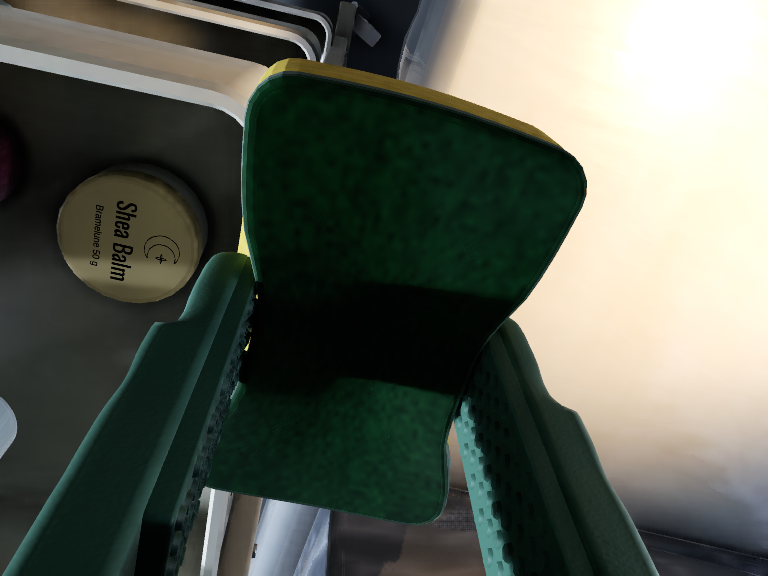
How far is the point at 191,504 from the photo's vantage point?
0.266 ft

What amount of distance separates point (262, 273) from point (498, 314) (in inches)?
1.82

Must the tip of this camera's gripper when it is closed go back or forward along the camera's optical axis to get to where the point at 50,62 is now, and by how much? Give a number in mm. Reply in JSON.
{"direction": "forward", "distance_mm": 44}

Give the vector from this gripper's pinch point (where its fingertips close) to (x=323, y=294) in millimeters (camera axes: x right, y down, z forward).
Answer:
(-6, -3, -26)

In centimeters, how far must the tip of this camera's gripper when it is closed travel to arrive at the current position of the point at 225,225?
19.0

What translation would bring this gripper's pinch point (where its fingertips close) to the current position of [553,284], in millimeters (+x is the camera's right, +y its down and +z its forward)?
(116, -6, 253)

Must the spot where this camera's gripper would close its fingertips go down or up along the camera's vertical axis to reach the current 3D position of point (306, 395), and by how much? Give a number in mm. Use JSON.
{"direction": "down", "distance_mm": 19}

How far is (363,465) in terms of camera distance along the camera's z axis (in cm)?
14.1

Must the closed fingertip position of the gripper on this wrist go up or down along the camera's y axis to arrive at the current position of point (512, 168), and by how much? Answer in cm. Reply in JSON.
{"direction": "up", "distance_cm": 2.5}

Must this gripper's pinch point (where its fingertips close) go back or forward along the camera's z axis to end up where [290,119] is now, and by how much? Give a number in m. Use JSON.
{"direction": "back", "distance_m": 0.042}

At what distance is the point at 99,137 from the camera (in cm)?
29.4

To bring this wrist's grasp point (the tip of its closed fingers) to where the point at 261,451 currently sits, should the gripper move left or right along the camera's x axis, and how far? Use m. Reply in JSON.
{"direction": "left", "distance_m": 0.022}

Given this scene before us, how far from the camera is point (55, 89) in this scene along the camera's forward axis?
283 mm

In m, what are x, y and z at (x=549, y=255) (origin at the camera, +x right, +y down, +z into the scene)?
(0.031, -0.006, 0.116)

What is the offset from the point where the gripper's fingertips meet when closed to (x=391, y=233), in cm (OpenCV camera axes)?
(0.7, -1.4, -3.1)

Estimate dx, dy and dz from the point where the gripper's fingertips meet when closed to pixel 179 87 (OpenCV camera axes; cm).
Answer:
(-5.9, -6.8, 4.9)

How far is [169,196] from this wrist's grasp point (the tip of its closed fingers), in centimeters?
17.1

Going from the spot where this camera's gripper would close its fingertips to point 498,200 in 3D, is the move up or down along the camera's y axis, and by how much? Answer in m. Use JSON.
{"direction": "up", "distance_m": 0.020}

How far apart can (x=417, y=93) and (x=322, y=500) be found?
9.5 centimetres

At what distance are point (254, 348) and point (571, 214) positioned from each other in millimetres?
66
